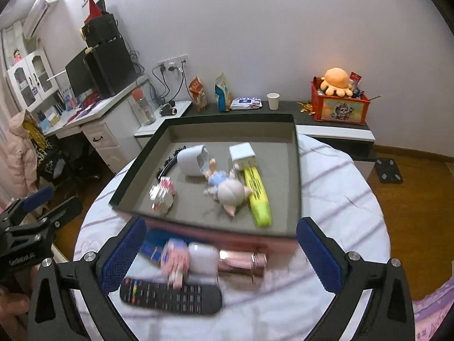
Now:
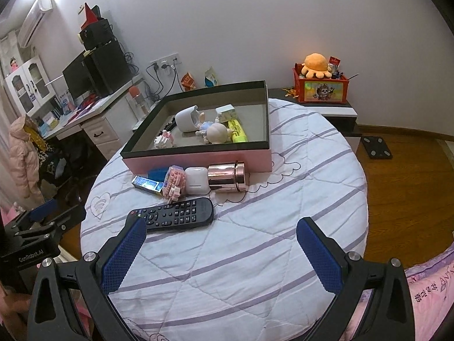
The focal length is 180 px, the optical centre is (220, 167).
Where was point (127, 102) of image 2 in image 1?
[129, 105]
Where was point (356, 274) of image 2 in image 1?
on the gripper
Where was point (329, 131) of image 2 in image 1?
[364, 196]
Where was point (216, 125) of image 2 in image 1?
[230, 184]
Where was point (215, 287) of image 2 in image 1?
out of view
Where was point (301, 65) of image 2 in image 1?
[321, 79]
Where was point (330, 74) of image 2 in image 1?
[351, 92]
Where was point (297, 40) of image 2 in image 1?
[318, 51]
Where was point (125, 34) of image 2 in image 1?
[131, 30]
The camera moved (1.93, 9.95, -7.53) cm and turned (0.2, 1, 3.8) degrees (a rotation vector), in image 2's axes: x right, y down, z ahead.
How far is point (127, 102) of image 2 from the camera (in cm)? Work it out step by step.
In image 1: (129, 105)
Lens distortion: too large to triangulate
Depth by eye ≈ 110.8 cm
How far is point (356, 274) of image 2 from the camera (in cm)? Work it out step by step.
In image 1: it moves with the camera, so can't triangulate
Depth by eye ≈ 4.9 cm
